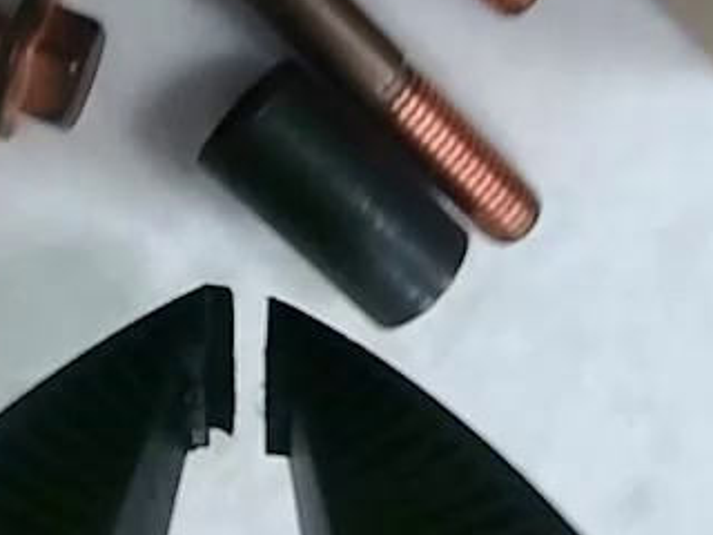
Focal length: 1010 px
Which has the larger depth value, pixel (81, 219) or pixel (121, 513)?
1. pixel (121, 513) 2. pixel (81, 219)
2
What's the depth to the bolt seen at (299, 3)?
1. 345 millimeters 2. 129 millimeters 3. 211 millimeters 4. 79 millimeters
2
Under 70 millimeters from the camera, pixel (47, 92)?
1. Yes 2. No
2
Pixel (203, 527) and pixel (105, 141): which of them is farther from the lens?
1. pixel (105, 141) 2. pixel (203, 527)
2
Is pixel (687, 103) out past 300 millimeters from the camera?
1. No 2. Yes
1
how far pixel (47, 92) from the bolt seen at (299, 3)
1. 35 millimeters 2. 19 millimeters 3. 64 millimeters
1
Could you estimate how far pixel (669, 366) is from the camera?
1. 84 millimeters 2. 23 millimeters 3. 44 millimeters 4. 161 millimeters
4
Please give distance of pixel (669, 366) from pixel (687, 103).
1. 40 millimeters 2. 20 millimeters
1
